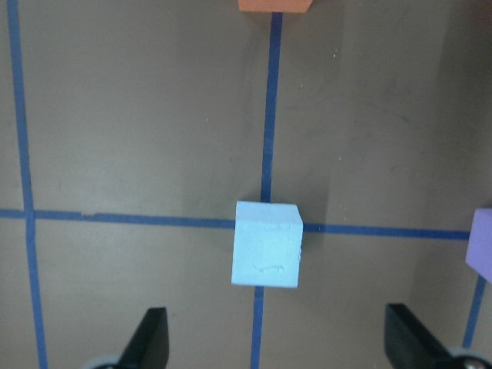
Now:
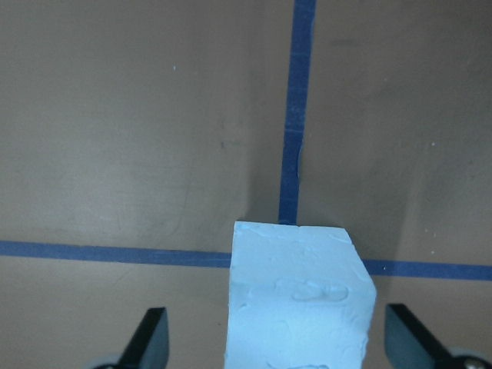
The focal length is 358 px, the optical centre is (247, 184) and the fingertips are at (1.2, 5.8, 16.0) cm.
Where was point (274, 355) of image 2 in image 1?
[256, 260]
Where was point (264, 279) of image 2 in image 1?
[251, 221]
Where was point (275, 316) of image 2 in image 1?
[257, 238]
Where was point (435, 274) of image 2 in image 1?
[347, 232]
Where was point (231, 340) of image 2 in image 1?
[236, 252]
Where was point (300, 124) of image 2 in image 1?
[270, 149]
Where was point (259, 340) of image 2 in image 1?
[249, 251]
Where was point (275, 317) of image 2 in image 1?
[257, 238]
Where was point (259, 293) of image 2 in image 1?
[249, 227]
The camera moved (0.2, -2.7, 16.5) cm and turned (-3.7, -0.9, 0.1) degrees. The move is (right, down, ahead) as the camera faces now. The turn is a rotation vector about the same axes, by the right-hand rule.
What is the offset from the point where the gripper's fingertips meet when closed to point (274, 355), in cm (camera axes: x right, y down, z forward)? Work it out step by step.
In image 1: (256, 260)
Lens distortion: small
Corrected for the turn = (256, 260) rotated by (3.7, 0.9, -0.1) degrees = (262, 236)
Disparity in y = 236 - 355 = -119 px
Pixels from centre = 236 - 184 = 52 px
Depth = (focal length × move down - pixels from centre × move ahead) / disparity = (358 × (-2.7) - 52 × 16.5) / (-119) = (-966.6 - 858) / (-119) = -1824.6 / (-119) = 15.3 cm
Right of the camera = (x - centre x) × depth / focal length = (274 - 247) × 15.3 / 358 = 1.2 cm
Down from the camera = (y - centre y) × depth / focal length = (355 - 184) × 15.3 / 358 = 7.3 cm
Offset = (right, down, depth) - fingertips = (1.2, 7.3, 15.3) - (1.2, 5.8, 16.0) = (0.0, 1.5, -0.7) cm
Between the fingers? maybe
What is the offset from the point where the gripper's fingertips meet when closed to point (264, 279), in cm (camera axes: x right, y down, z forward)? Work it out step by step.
In image 1: (251, 221)
Lens distortion: small
Corrected for the turn = (251, 221) rotated by (3.7, 0.9, -0.1) degrees = (257, 198)
Disparity in y = 198 - 279 = -81 px
Pixels from centre = 198 - 184 = 14 px
Depth = (focal length × move down - pixels from centre × move ahead) / disparity = (358 × (-2.7) - 14 × 16.5) / (-81) = (-966.6 - 231) / (-81) = -1197.6 / (-81) = 14.8 cm
Right of the camera = (x - centre x) × depth / focal length = (264 - 247) × 14.8 / 358 = 0.7 cm
Down from the camera = (y - centre y) × depth / focal length = (279 - 184) × 14.8 / 358 = 3.9 cm
Offset = (right, down, depth) - fingertips = (0.7, 3.9, 14.8) - (1.2, 5.8, 16.0) = (-0.5, -1.9, -1.2) cm
Between the fingers? no
